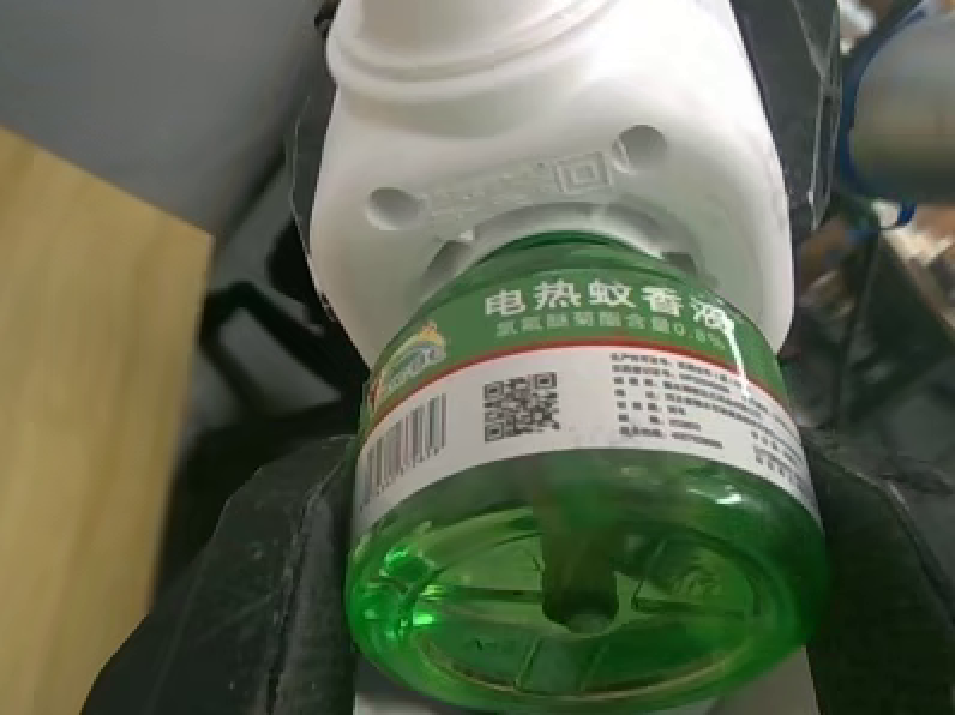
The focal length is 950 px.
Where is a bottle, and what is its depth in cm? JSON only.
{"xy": [579, 502], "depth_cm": 7.2}
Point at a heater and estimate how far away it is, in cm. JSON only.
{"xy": [555, 73], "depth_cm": 9.1}
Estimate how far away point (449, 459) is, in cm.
7.5
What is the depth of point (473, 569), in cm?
7.8
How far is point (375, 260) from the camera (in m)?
0.106
